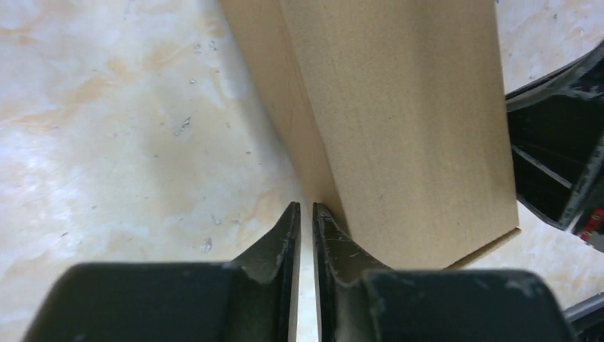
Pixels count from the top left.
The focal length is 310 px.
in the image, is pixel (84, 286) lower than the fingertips yes
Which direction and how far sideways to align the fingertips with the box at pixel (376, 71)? 2.5 centimetres right
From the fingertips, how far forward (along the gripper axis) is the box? 1.9 centimetres
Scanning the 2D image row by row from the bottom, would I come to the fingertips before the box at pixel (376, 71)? yes
